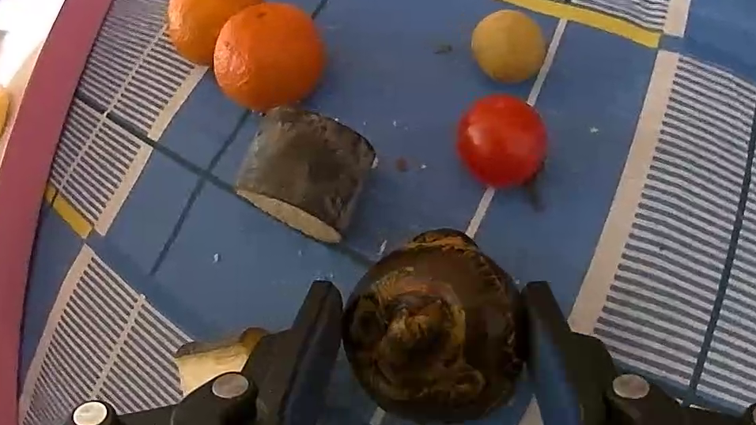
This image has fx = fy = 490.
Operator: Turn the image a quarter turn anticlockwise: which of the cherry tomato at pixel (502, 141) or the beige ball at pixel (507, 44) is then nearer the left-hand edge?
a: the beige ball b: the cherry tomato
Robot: a
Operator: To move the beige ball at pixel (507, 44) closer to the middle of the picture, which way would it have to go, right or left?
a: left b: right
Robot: a
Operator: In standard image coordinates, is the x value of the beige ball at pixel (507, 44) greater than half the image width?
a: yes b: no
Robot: a
